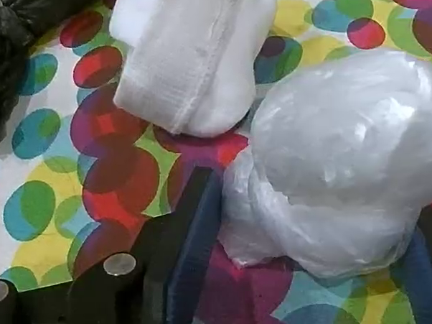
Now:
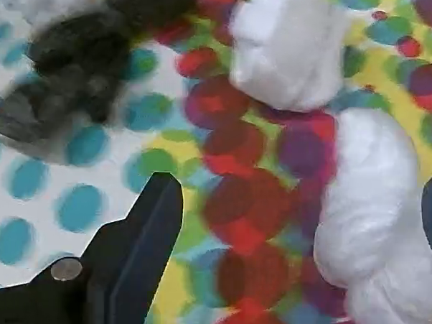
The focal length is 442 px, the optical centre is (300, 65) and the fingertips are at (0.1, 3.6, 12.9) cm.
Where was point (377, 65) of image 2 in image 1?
[314, 63]
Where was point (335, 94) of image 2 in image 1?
[248, 108]
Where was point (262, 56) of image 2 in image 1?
[133, 66]
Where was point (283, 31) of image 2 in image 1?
[158, 30]
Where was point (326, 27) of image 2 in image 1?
[221, 21]
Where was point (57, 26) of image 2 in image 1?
out of view
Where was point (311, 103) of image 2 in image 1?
[208, 127]
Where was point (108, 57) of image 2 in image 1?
[3, 65]
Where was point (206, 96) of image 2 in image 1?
[98, 113]
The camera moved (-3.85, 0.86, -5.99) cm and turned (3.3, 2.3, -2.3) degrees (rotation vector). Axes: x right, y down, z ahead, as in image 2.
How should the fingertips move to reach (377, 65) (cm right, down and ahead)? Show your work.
Match in image 1: (314, 63)
Lens distortion: small
Without the rotation = (314, 63) rotated by (-3.3, -2.3, 2.3) degrees = (296, 89)
Parallax in x = 296 - 377 = -81 px
Pixels from centre = 296 - 300 = -4 px
Depth = (focal length · move right - pixels from centre · move ahead) / parallax = (442 · (-3.85) - (-4) · (-5.99)) / (-81) = (-1701.7 - 23.96) / (-81) = -1725.66 / (-81) = 21.3 cm
Right of the camera = (x - centre x) · depth / focal length = (377 - 300) · 21.3 / 442 = 3.7 cm
Down from the camera = (y - centre y) · depth / focal length = (65 - 65) · 21.3 / 442 = 0.0 cm
Offset = (right, down, depth) - fingertips = (3.7, 0.0, 21.3) - (0.1, 3.6, 12.9) = (3.6, -3.6, 8.4) cm
If I closed now, would that point be between the fingertips? no
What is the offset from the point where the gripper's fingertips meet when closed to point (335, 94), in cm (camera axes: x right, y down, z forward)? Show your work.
Match in image 1: (248, 108)
Lens distortion: small
Without the rotation = (248, 108) rotated by (-3.3, -2.3, 2.3) degrees = (227, 132)
Parallax in x = 227 - 335 = -108 px
Pixels from centre = 227 - 300 = -73 px
Depth = (focal length · move right - pixels from centre · move ahead) / parallax = (442 · (-3.85) - (-73) · (-5.99)) / (-108) = (-1701.7 - 437.27) / (-108) = -2138.97 / (-108) = 19.8 cm
Right of the camera = (x - centre x) · depth / focal length = (335 - 300) · 19.8 / 442 = 1.6 cm
Down from the camera = (y - centre y) · depth / focal length = (94 - 65) · 19.8 / 442 = 1.3 cm
Offset = (right, down, depth) - fingertips = (1.6, 1.3, 19.8) - (0.1, 3.6, 12.9) = (1.5, -2.3, 6.9) cm
If I closed now, would that point be between the fingertips? no
